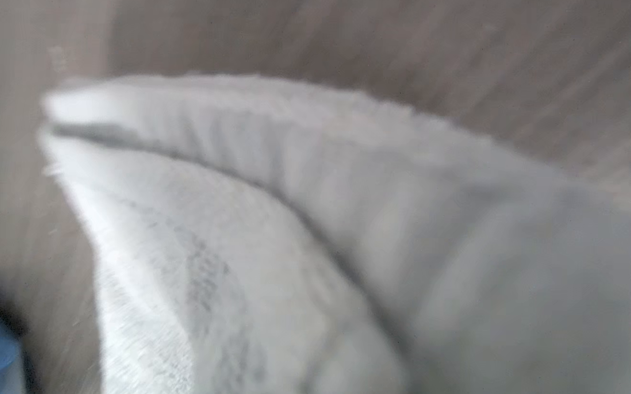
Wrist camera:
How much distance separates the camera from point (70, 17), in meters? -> 0.135
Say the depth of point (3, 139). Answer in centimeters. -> 18.2
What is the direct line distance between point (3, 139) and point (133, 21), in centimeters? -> 14.6
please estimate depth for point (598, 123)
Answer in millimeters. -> 90
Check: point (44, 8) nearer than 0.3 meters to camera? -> Yes.
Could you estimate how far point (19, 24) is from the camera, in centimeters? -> 14.9
